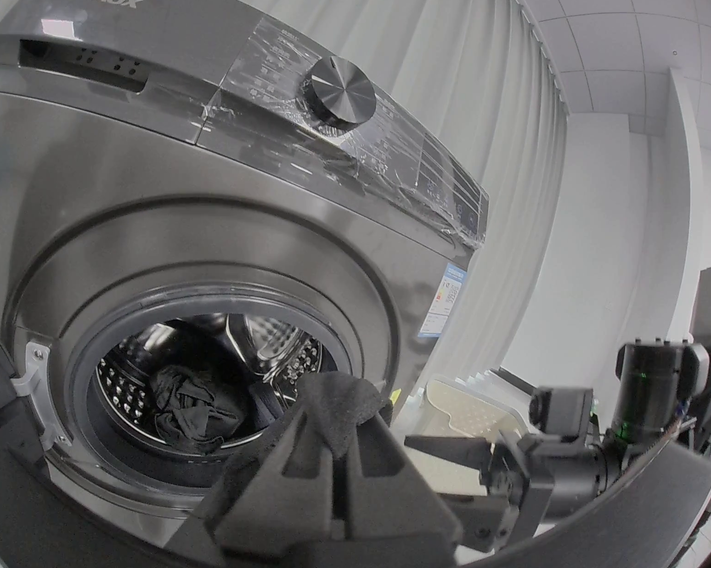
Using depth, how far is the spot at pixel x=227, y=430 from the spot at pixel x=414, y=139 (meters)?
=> Roughly 0.500 meters.
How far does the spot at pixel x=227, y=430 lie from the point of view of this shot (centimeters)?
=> Its depth is about 33.7 centimeters.
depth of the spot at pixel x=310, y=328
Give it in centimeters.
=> Looks like 22.7 centimeters.
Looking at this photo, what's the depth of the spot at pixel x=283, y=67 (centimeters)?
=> Maybe 12.4 centimeters.
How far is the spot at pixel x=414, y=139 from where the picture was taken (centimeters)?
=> About 21.7 centimeters.
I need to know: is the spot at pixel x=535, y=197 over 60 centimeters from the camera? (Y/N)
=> Y
